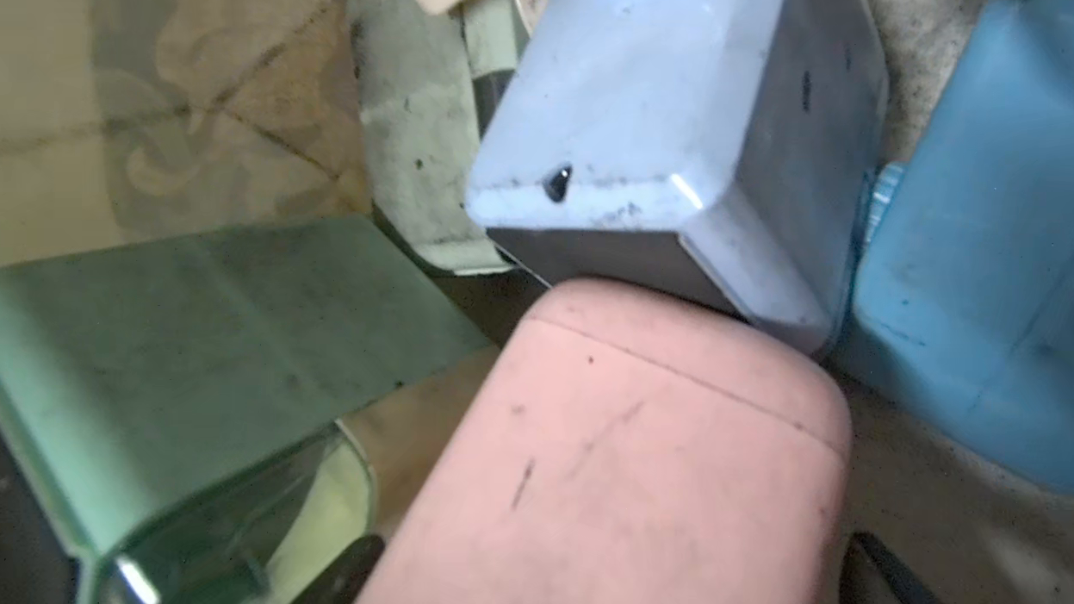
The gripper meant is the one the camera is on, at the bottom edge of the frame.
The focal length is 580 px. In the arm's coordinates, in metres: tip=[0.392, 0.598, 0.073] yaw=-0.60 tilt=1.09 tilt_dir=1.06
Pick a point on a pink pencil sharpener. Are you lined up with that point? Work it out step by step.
Pink pencil sharpener: pixel (593, 466)
Where the gripper would land if lowered straight down: (624, 587)
Gap right in the picture ≈ 0.002 m
Gap up in the picture ≈ 0.009 m
Picture right, in the arm's axes = (cos(yaw), sin(yaw)) = (cos(-0.60), sin(-0.60)) = (0.825, -0.565)
Picture up, in the arm's axes = (-sin(yaw), cos(yaw)) = (0.565, 0.825)
Move = gap right × picture right + gap up × picture up = 0.002 × (0.825, -0.565) + 0.009 × (0.565, 0.825) = (0.007, 0.006) m
Goal = tip + move = (0.392, 0.598) + (0.007, 0.006) = (0.399, 0.604) m
Distance to move = √(0.007² + 0.006²) = 0.009 m
Lined up (within 0.02 m)? 0.009 < 0.02, so yes
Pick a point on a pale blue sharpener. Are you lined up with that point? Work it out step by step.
Pale blue sharpener: pixel (665, 109)
Where the gripper would land if lowered straight down: (624, 587)
Gap right in the picture ≈ 0.014 m
Gap up in the picture ≈ 0.050 m
Picture right, in the arm's axes = (cos(yaw), sin(yaw)) = (cos(-0.60), sin(-0.60)) = (0.825, -0.565)
Picture up, in the arm's axes = (-sin(yaw), cos(yaw)) = (0.565, 0.825)
Move = gap right × picture right + gap up × picture up = 0.014 × (0.825, -0.565) + 0.050 × (0.565, 0.825) = (0.040, 0.033) m
Goal = tip + move = (0.392, 0.598) + (0.040, 0.033) = (0.432, 0.631) m
Distance to move = √(0.040² + 0.033²) = 0.052 m
Lined up (within 0.02 m)? 0.052 ≥ 0.02, so no
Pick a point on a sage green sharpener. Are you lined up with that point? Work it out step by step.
Sage green sharpener: pixel (164, 378)
Where the gripper would land if lowered straight down: (624, 587)
Gap right in the picture ≈ -0.062 m
Gap up in the picture ≈ 0.022 m
Picture right, in the arm's axes = (cos(yaw), sin(yaw)) = (cos(-0.60), sin(-0.60)) = (0.825, -0.565)
Picture up, in the arm's axes = (-sin(yaw), cos(yaw)) = (0.565, 0.825)
Move = gap right × picture right + gap up × picture up = -0.062 × (0.825, -0.565) + 0.022 × (0.565, 0.825) = (-0.039, 0.053) m
Goal = tip + move = (0.392, 0.598) + (-0.039, 0.053) = (0.353, 0.651) m
Distance to move = √((-0.039)² + 0.053²) = 0.066 m
Lined up (within 0.02 m)? 0.066 ≥ 0.02, so no
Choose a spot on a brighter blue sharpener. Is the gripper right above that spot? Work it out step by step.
Brighter blue sharpener: pixel (1059, 307)
Where the gripper would land if lowered straight down: (624, 587)
Gap right in the picture ≈ 0.074 m
Gap up in the picture ≈ 0.035 m
Picture right, in the arm's axes = (cos(yaw), sin(yaw)) = (cos(-0.60), sin(-0.60)) = (0.825, -0.565)
Picture up, in the arm's axes = (-sin(yaw), cos(yaw)) = (0.565, 0.825)
Move = gap right × picture right + gap up × picture up = 0.074 × (0.825, -0.565) + 0.035 × (0.565, 0.825) = (0.081, -0.013) m
Goal = tip + move = (0.392, 0.598) + (0.081, -0.013) = (0.473, 0.585) m
Distance to move = √(0.081² + (-0.013)²) = 0.082 m
Lined up (within 0.02 m)? 0.082 ≥ 0.02, so no
